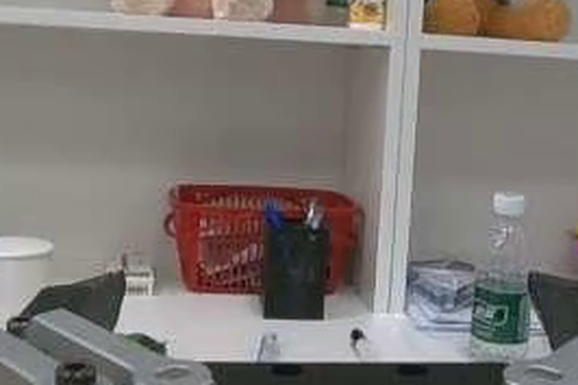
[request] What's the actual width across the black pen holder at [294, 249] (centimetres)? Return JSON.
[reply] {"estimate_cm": 7.1}
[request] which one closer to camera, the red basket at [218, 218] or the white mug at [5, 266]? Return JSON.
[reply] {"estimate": "white mug"}
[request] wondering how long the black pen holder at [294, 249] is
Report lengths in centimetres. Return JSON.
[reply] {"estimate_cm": 11.2}
